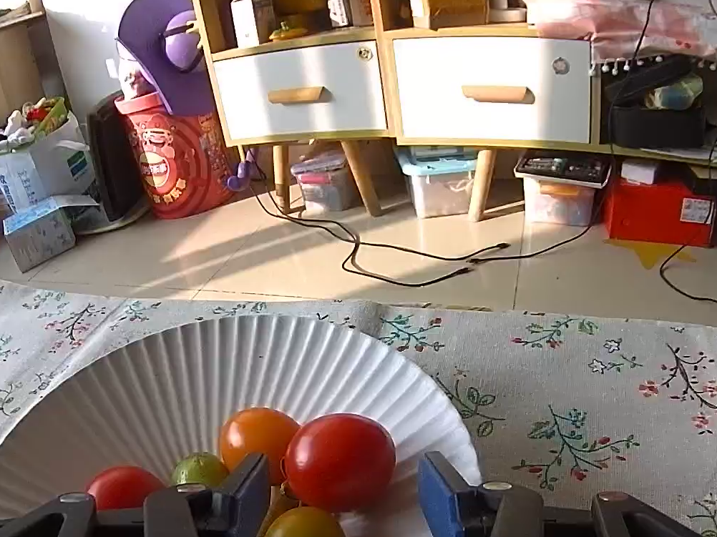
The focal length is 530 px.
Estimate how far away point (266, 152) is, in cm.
116.0
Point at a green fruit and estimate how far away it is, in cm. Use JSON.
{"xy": [198, 468], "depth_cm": 19.5}
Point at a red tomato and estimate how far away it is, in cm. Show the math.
Position in the image: (341, 459)
Opposite edges: (285, 463), (394, 463)
Size in pixels = 394 - 285 = 109 px
Physical size ≈ 3.6 cm
Distance from the camera = focal length × physical size / size in pixels = 530 × 3.6 / 109 = 17.5 cm
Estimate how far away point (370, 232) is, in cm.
107.6
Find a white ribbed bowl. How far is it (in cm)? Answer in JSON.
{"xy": [154, 401], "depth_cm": 23.6}
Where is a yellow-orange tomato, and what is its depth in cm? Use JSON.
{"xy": [258, 430], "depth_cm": 19.4}
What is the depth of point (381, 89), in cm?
91.2
